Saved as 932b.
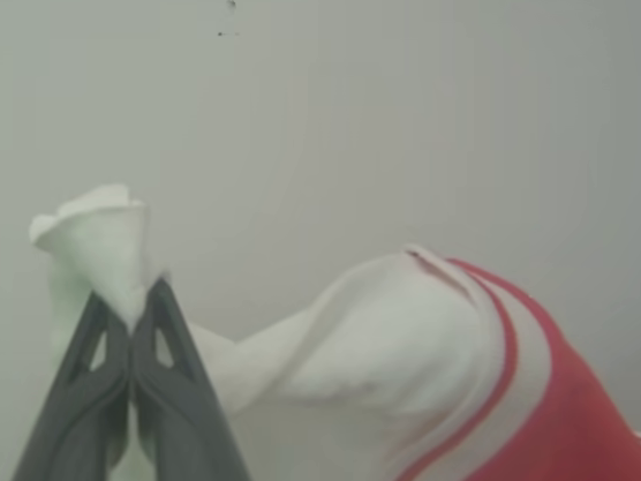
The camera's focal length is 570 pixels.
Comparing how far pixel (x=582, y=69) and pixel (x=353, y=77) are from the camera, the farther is pixel (x=582, y=69).
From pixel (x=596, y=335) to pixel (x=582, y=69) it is 15.9 centimetres.
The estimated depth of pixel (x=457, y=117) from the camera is 35.1 centimetres.
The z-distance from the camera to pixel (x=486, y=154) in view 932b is 35.7 centimetres.
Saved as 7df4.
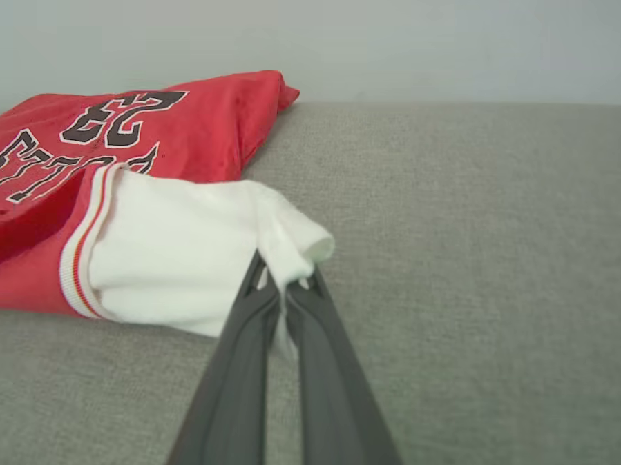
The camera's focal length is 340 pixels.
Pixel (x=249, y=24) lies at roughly 41.7 centimetres from the camera.
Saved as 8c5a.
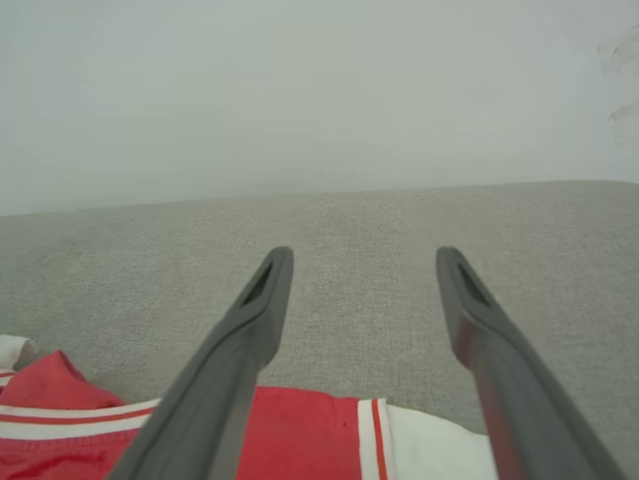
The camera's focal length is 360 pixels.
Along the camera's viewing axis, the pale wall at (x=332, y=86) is 54.5 centimetres out.
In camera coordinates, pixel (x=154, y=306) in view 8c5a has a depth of 32.1 centimetres.
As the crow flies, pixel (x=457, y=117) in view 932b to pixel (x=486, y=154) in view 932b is 2.7 centimetres.
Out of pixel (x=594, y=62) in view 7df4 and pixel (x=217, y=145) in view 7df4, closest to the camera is pixel (x=217, y=145) in view 7df4.
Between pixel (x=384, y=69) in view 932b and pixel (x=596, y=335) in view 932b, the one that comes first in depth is pixel (x=384, y=69) in view 932b.
